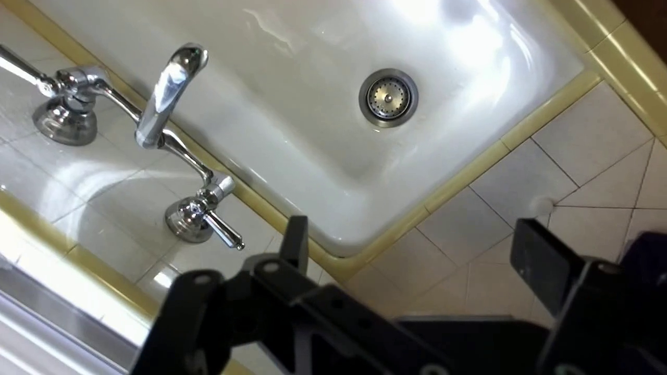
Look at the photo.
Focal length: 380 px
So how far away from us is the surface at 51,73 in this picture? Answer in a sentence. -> Relative to the camera, the surface at 51,73 sits at a depth of 56.8 cm.
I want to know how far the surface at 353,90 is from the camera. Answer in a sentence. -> Measured from the camera, the surface at 353,90 is 73.5 cm away.
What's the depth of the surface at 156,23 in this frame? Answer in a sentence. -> In camera coordinates, the surface at 156,23 has a depth of 65.3 cm.
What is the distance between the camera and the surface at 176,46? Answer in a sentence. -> The camera is separated from the surface at 176,46 by 66.4 cm.
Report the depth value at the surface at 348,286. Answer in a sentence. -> The depth at the surface at 348,286 is 69.7 cm.
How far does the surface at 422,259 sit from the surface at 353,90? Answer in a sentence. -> Going straight from the surface at 353,90 to the surface at 422,259 covers 34.1 cm.
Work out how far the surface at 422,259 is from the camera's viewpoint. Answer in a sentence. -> Along the camera's viewing axis, the surface at 422,259 is 64.7 cm out.
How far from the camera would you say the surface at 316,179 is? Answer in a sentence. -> The range from the camera to the surface at 316,179 is 75.7 cm.
